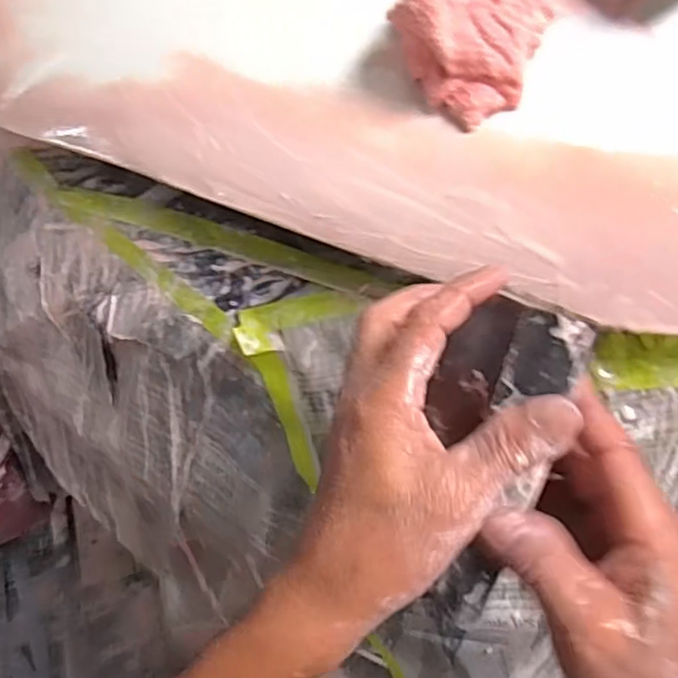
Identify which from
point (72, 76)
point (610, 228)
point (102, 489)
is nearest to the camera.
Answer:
point (610, 228)

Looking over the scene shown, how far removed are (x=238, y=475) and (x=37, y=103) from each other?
292 millimetres

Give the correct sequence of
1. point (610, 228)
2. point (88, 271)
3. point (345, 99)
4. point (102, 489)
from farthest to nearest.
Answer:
point (102, 489) → point (88, 271) → point (345, 99) → point (610, 228)

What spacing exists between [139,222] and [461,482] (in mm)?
320

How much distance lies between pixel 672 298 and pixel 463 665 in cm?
31.8

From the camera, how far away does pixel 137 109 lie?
42.0 centimetres

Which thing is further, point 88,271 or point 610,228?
point 88,271

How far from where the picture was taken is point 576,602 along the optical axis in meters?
0.25

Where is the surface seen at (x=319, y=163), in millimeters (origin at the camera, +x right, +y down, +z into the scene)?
(-11, -102, 387)

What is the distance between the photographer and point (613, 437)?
0.26m

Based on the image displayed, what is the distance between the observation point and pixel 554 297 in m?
0.33

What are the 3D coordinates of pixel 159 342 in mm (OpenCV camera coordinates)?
(-130, 4, 477)

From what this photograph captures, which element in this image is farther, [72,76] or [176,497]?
[176,497]

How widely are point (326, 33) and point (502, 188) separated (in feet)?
0.50

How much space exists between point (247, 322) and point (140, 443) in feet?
0.61

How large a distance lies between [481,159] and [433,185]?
0.03 metres

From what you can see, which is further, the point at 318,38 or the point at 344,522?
the point at 318,38

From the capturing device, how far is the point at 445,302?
27.3 centimetres

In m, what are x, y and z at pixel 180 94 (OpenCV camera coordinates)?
(-0.098, -0.151, 0.413)

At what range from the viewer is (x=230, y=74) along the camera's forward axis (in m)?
0.40

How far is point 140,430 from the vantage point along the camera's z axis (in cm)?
54.3

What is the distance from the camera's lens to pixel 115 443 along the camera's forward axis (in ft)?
1.89

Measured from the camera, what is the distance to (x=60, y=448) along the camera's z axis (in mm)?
696
